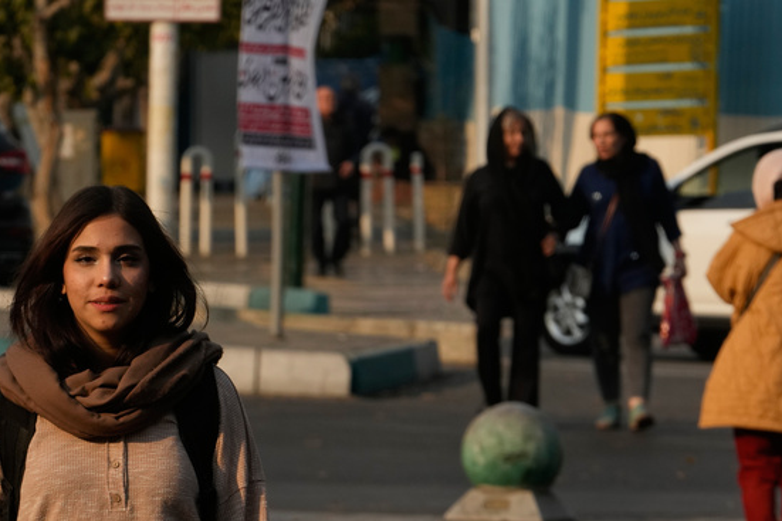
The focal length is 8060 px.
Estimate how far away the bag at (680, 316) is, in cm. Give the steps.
Edge pixels: (675, 275), (675, 345)
Physical size ≈ 36.0 cm
Size in pixels = 345 - 275 = 70 px
Depth = focal length × physical size / size in pixels = 8060 × 36.0 / 70 = 4145.1 cm
